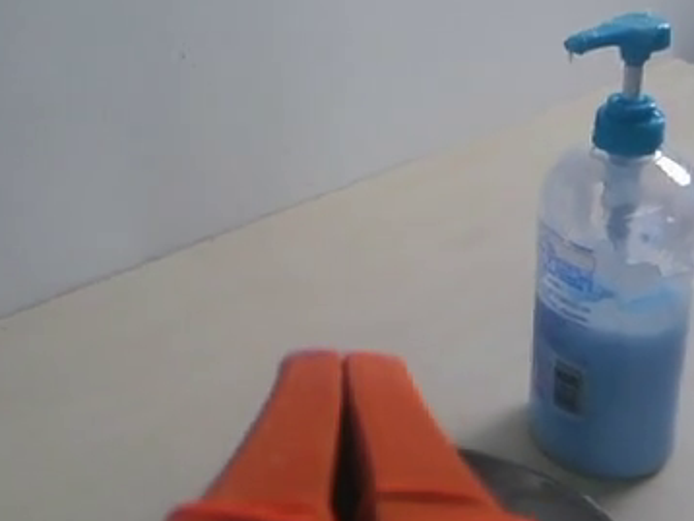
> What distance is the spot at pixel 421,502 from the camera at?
about 8.5 cm
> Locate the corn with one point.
This photo doesn't show any corn.
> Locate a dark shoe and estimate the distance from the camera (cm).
The camera can't see the dark shoe from here.
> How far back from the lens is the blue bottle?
about 50.2 cm
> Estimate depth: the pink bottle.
I can't answer that: there isn't a pink bottle in the photo.
